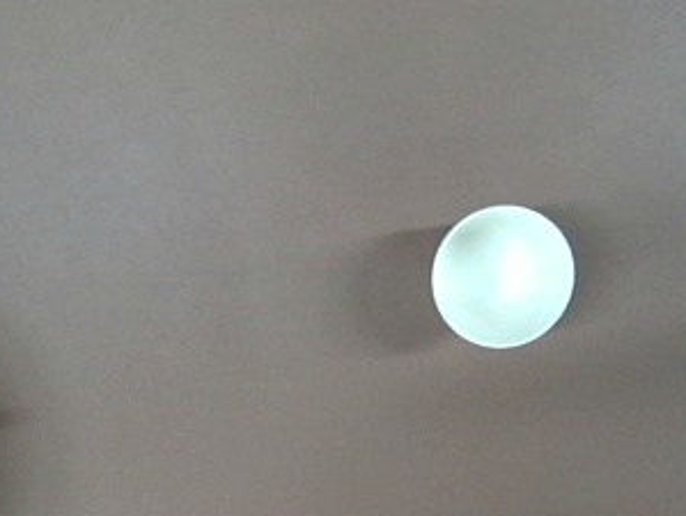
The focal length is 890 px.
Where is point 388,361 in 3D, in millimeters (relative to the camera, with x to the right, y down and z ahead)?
(29, 67, 575)

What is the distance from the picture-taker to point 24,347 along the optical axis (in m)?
0.574

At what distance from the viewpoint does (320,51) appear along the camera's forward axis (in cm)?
56.4

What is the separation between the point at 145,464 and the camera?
57.8cm

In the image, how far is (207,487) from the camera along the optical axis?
57.9cm

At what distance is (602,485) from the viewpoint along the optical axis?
579 millimetres

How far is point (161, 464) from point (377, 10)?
0.320m

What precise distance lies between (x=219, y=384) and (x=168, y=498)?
8.6 cm

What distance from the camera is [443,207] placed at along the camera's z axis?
0.570 meters

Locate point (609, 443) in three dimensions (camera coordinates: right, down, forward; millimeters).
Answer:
(174, 122, 578)

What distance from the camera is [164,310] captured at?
573 millimetres

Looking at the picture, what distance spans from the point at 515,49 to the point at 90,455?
376 millimetres

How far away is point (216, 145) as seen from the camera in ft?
1.860

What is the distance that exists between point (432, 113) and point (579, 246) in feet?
0.409

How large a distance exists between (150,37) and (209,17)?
0.039 meters

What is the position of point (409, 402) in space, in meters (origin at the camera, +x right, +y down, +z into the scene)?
(0.043, 0.095, 0.576)

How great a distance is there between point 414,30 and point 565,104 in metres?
0.104

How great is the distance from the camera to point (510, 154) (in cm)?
56.8
